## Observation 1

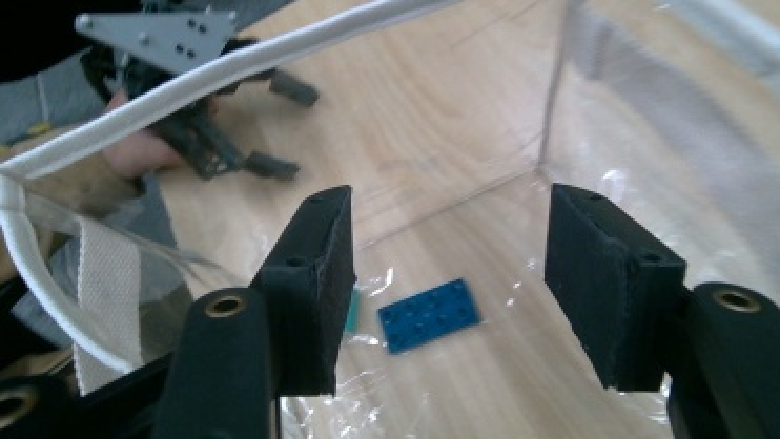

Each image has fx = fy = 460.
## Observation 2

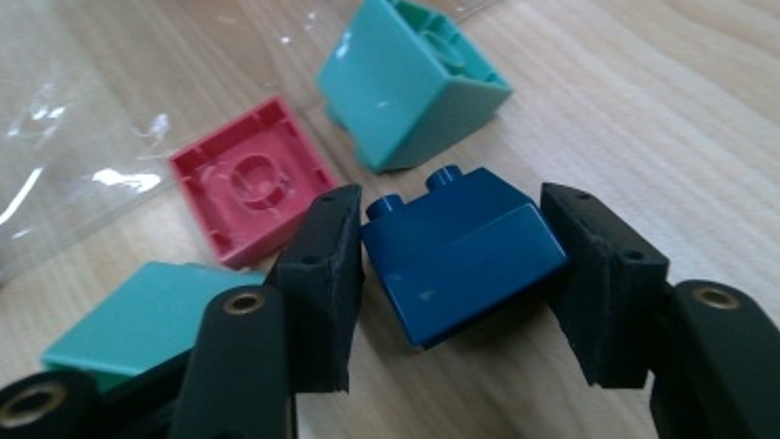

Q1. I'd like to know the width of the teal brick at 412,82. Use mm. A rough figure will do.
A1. about 39 mm

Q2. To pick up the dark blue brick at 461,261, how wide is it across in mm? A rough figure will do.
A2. about 30 mm

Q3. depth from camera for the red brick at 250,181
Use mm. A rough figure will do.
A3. about 113 mm

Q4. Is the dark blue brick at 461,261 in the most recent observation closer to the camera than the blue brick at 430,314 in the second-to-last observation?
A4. yes

